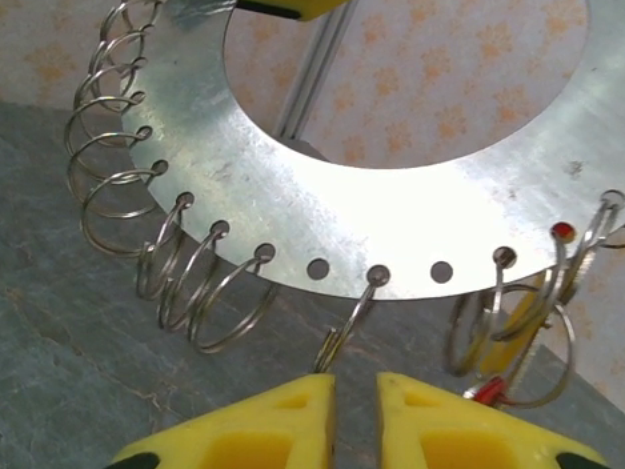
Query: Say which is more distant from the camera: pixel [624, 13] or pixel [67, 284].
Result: pixel [67, 284]
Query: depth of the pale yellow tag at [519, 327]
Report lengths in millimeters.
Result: 92 millimeters
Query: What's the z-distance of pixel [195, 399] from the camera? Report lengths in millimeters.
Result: 361 millimeters
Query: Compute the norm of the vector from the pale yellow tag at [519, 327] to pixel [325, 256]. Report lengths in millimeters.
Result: 38 millimeters
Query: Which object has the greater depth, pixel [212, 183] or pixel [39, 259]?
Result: pixel [39, 259]
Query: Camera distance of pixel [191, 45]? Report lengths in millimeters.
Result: 130 millimeters
